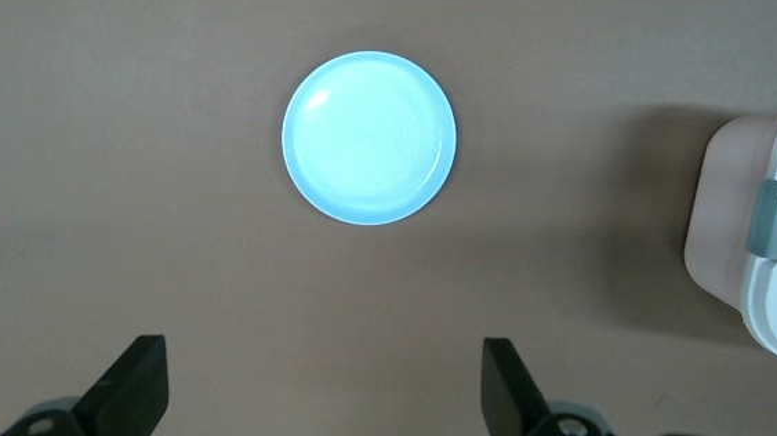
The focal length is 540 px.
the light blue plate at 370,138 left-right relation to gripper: right
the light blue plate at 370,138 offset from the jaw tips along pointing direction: 42.7 centimeters
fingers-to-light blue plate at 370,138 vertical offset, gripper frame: up: 5.5 centimeters
